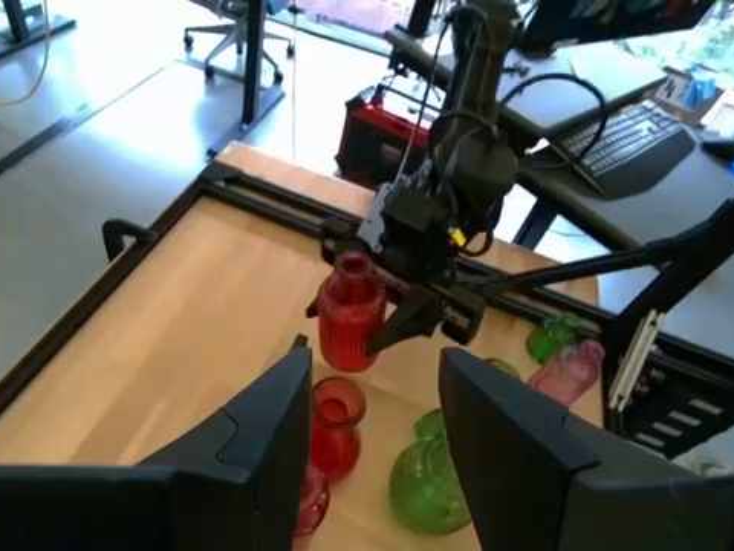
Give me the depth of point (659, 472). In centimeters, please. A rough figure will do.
Its depth is about 6 cm.
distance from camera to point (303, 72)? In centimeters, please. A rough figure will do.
It's roughly 307 cm from the lens.
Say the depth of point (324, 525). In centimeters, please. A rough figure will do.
40 cm.
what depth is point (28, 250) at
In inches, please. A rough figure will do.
Approximately 68 in.
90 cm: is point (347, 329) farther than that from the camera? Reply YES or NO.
NO
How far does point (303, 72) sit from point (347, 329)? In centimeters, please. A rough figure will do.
About 299 cm apart.
